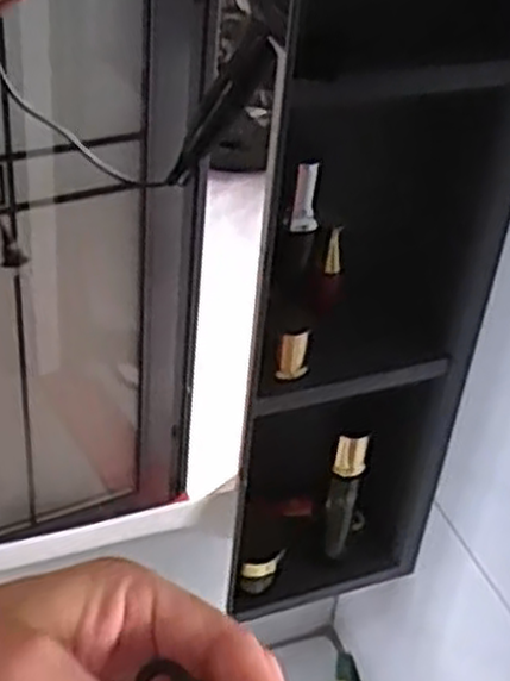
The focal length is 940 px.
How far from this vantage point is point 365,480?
0.911 meters

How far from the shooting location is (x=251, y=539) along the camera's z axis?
3.144ft

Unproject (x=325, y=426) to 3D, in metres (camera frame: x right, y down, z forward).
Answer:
(0.066, 0.079, 0.917)

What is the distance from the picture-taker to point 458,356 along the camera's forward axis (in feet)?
2.600

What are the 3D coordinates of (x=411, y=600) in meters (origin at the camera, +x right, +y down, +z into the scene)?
(0.149, 0.244, 0.939)

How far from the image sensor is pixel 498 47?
1.977ft

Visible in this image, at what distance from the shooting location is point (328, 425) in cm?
91.1

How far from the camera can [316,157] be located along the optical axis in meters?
0.686

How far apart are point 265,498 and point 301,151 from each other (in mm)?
404

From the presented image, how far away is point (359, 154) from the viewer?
27.08 inches

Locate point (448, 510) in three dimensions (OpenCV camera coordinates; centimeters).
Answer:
(17.5, 15.0, 88.2)

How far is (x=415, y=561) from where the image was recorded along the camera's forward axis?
0.928 m

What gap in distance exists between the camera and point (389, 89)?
24.16 inches
